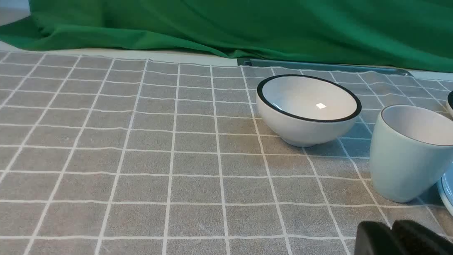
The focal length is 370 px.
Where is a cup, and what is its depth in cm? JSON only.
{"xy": [414, 154], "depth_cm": 31.7}
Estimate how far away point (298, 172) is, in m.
0.381
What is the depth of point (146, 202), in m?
0.322
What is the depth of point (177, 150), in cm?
38.8
